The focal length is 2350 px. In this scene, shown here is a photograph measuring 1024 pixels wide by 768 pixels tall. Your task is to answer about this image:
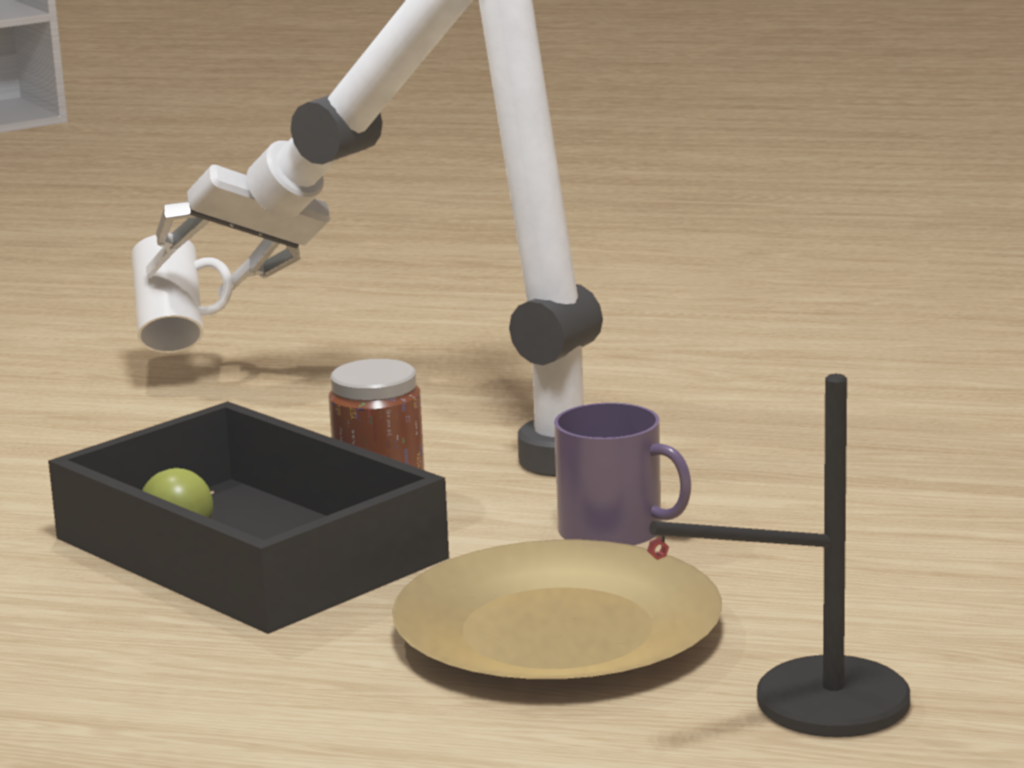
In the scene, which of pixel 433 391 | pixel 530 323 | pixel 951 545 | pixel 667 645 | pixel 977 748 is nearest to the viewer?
pixel 977 748

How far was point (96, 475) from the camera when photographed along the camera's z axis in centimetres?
202.9

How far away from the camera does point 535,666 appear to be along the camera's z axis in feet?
5.927

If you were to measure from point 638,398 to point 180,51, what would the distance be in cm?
205.6

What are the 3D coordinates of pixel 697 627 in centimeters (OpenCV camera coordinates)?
(14.4, 19.0, 182.8)

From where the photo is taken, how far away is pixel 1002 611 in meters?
1.878

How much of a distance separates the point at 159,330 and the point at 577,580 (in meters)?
0.699

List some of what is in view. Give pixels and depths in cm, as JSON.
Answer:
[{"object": "plate", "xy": [556, 609], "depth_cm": 190.3}]

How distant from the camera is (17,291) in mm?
2826

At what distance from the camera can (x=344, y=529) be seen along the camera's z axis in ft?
6.311

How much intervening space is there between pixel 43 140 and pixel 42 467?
1.419 m

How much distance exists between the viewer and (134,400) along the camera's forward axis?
243.7 centimetres

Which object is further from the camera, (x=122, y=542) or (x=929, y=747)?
(x=122, y=542)

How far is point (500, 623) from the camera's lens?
74.10 inches

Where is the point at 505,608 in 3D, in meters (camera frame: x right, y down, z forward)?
(-0.005, 0.183, 1.909)

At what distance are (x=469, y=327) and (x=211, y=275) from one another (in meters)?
0.400

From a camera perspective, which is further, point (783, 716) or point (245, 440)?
point (245, 440)

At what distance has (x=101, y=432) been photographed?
234.9 centimetres
